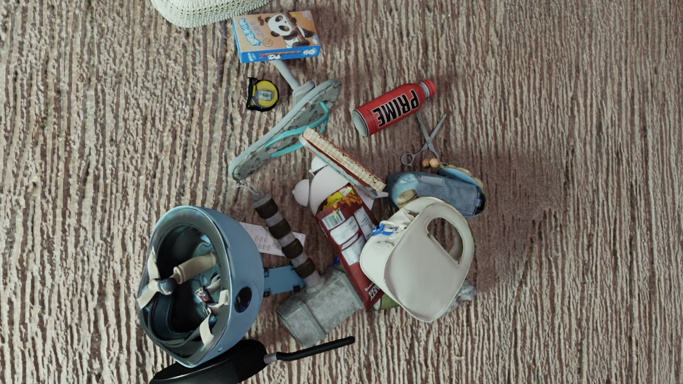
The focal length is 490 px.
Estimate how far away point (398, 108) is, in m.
0.95
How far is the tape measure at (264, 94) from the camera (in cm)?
93.0
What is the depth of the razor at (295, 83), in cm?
93.2
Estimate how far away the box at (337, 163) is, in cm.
88.3
